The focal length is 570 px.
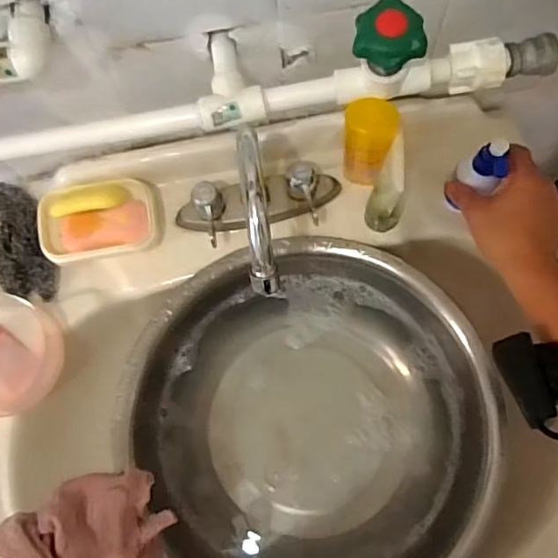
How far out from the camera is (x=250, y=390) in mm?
665

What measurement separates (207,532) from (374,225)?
368mm

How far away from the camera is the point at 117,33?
455 millimetres

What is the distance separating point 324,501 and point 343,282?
244 mm

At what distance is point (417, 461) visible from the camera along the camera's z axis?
0.609 meters

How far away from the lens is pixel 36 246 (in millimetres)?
612

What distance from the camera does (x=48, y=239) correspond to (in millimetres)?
606

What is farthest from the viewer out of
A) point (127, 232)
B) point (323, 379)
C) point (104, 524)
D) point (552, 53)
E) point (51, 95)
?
point (323, 379)

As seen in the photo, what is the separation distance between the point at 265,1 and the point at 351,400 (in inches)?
16.63

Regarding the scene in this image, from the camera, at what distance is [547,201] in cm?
50.2

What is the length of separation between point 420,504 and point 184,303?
33.0cm

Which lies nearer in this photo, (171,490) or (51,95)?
(51,95)

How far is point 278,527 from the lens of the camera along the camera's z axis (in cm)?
60.8

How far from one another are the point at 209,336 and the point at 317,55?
32.8cm

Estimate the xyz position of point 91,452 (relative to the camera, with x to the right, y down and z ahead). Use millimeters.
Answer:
(-216, 200, 667)

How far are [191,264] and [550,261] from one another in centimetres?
36.9

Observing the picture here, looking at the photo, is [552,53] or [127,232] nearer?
[552,53]

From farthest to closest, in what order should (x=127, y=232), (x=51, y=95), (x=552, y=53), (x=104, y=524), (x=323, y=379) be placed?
(x=323, y=379)
(x=127, y=232)
(x=51, y=95)
(x=552, y=53)
(x=104, y=524)

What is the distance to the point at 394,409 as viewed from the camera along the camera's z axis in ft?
2.064

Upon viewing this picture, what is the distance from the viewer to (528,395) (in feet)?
1.414

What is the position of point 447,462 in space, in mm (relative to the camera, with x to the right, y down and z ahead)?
(180, 196, 602)

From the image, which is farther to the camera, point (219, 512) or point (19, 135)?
point (219, 512)

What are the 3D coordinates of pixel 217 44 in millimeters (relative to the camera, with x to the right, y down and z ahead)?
(-53, -202, 485)
